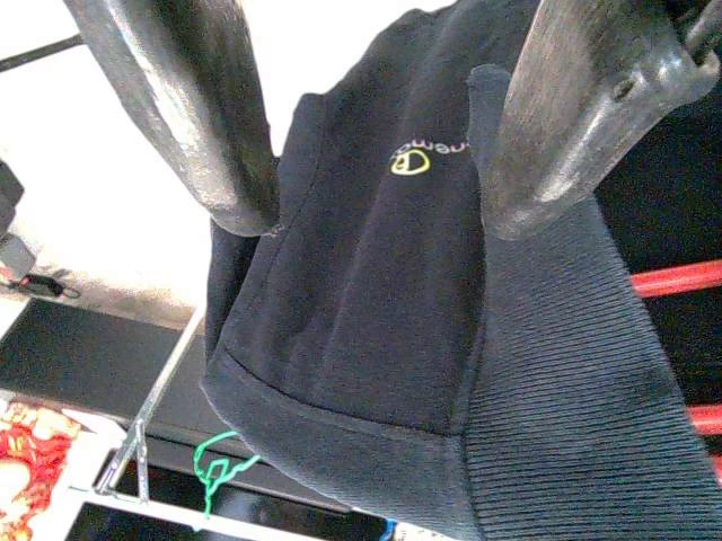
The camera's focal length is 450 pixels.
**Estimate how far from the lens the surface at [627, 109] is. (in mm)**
Its depth is about 60 millimetres.

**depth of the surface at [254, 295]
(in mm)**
That's 199 millimetres.

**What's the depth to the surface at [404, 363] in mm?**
Roughly 145 millimetres.

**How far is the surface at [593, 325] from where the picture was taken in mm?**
Estimated at 107 millimetres.

